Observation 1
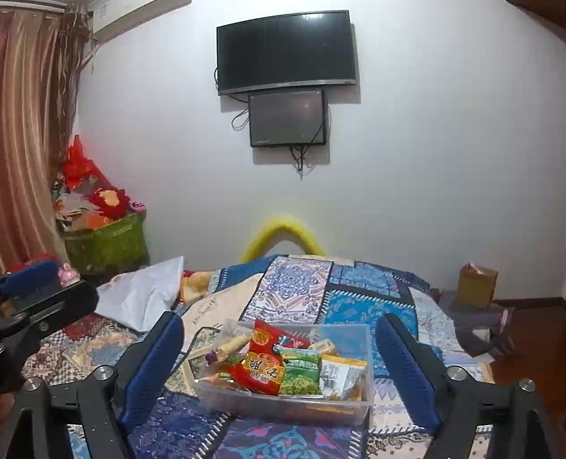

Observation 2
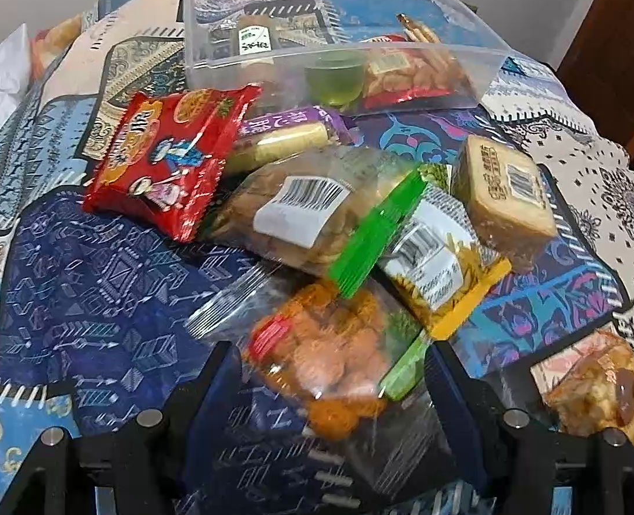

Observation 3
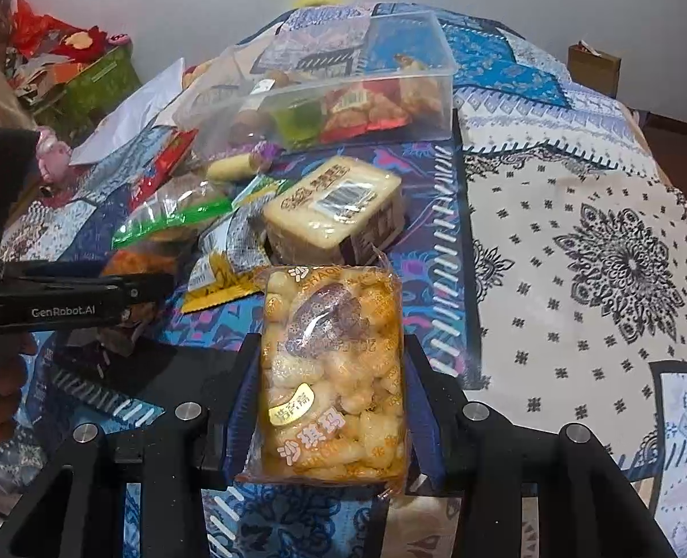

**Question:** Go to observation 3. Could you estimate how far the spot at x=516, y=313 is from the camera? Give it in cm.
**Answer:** Roughly 16.4 cm.

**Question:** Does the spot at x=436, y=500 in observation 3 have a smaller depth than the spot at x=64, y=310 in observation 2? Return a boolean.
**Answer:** True

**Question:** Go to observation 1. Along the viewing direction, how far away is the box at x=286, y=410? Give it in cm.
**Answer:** Roughly 32.2 cm.

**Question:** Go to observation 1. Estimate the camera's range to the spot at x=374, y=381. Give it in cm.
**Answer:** Roughly 38.6 cm.

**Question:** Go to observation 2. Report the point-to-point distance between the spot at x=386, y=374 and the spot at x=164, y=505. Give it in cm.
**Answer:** Roughly 9.7 cm.

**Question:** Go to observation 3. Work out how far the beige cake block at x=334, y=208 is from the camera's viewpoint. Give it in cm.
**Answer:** Roughly 18.9 cm.

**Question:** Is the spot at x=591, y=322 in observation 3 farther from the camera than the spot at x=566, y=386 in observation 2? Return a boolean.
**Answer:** True

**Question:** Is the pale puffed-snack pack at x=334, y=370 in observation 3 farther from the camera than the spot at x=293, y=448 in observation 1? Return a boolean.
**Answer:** False

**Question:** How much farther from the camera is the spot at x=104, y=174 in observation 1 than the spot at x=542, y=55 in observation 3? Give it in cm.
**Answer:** 130.1 cm.

